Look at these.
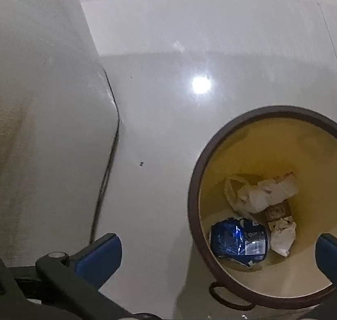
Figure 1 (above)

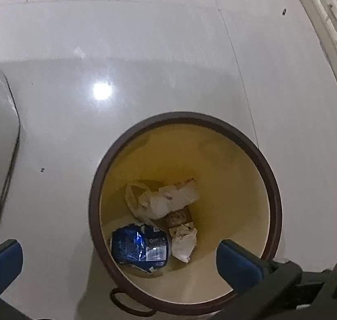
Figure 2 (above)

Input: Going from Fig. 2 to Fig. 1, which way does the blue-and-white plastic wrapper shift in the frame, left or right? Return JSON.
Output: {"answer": "right"}
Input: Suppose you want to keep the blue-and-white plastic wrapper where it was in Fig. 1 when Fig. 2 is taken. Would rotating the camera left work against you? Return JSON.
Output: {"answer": "no"}
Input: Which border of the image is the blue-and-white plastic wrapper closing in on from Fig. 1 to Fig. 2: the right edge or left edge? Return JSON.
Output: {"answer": "left edge"}
